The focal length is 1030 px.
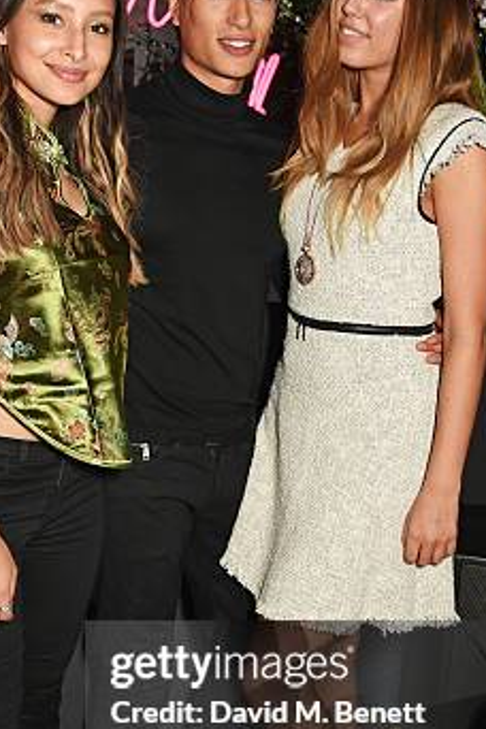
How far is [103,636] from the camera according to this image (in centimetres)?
204

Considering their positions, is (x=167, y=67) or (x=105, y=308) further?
(x=167, y=67)

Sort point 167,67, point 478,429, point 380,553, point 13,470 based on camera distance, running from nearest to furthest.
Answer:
point 13,470 < point 380,553 < point 167,67 < point 478,429

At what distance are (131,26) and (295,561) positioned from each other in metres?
1.13

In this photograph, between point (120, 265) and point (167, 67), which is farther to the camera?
point (167, 67)

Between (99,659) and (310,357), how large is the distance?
2.91 feet

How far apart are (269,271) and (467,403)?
18.1 inches

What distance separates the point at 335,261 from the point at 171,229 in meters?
0.30

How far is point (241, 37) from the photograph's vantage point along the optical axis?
5.88ft

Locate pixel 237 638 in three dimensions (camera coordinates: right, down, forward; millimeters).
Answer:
(-11, 591, 2173)

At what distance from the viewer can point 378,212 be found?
65.7 inches

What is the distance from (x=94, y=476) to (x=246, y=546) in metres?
0.43

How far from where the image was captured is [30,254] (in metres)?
1.44

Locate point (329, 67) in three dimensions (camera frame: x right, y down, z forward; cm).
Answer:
(14, -50, 182)

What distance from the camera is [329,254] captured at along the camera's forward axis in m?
1.72

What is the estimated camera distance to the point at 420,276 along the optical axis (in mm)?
1692

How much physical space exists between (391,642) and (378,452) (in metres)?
1.32

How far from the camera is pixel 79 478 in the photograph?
5.17 ft

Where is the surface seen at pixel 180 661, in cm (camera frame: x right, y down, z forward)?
(-15, 70, 237)

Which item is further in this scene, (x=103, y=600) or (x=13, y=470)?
(x=103, y=600)

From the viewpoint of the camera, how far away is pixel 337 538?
5.71ft

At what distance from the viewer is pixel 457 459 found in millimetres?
1679

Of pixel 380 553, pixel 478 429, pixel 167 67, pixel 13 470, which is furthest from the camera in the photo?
pixel 478 429
